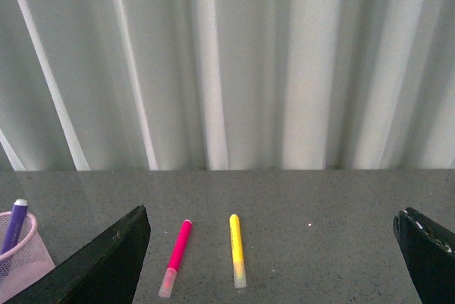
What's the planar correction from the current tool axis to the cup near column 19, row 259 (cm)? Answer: left 26.5 centimeters, down 21.1 centimeters
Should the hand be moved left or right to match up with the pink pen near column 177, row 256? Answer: left
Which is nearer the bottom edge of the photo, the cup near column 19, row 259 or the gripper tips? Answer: the cup near column 19, row 259
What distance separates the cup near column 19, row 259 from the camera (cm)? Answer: 34.2 centimeters
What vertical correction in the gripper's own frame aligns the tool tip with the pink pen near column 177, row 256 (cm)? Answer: down 28.3 centimeters
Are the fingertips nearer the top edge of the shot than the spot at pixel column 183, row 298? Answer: yes
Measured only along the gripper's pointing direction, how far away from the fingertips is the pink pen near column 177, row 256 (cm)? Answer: 22.3 centimeters
